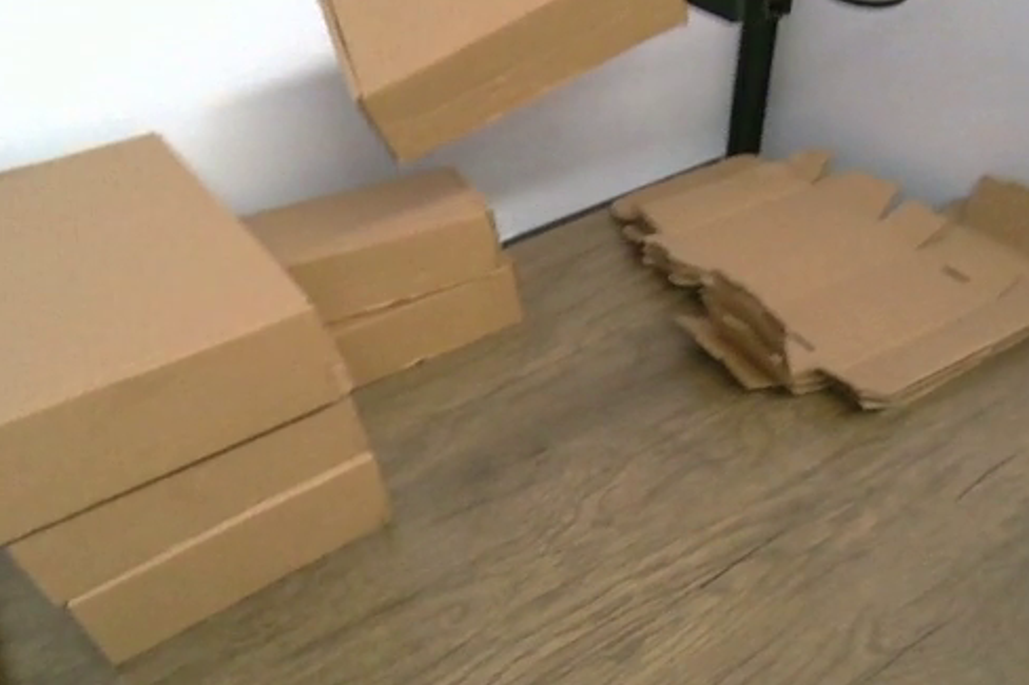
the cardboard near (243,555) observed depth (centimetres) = 48.4
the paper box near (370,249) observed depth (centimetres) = 59.5
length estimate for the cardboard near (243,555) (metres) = 0.179
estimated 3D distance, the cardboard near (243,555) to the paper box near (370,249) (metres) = 0.239
